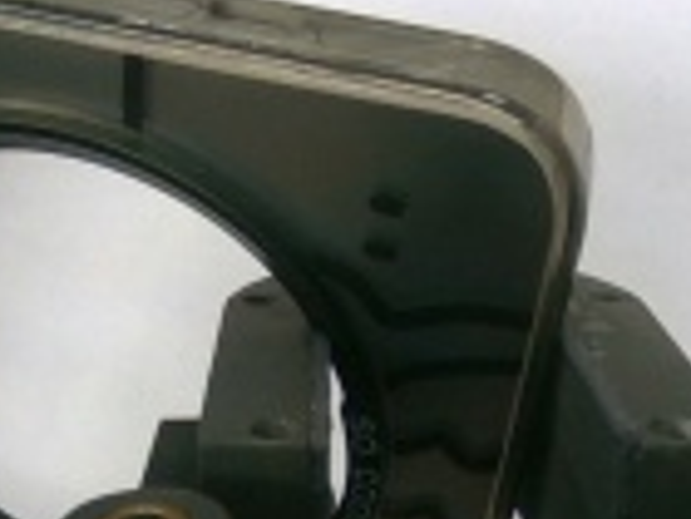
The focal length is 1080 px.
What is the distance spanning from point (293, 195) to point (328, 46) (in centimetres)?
1.1

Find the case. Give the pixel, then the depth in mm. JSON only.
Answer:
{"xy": [120, 66], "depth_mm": 76}

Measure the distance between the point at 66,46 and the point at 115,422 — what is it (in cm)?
18.6

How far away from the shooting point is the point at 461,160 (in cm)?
7.7

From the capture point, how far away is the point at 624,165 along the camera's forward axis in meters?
0.244

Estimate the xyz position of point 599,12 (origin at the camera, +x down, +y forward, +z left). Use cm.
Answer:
(-5.9, 26.7, -6.1)

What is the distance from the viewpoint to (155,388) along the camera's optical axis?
0.829 feet

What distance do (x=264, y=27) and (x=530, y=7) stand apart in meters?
0.207

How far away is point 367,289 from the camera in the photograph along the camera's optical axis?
8.5 cm

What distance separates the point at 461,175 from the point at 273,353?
21 mm

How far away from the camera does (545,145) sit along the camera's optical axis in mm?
76

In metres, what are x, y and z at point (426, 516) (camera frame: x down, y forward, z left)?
(0.023, 0.094, -0.007)

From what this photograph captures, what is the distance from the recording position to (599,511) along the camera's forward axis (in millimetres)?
77

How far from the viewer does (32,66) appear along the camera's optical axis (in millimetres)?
77

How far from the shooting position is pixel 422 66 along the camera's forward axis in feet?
0.255
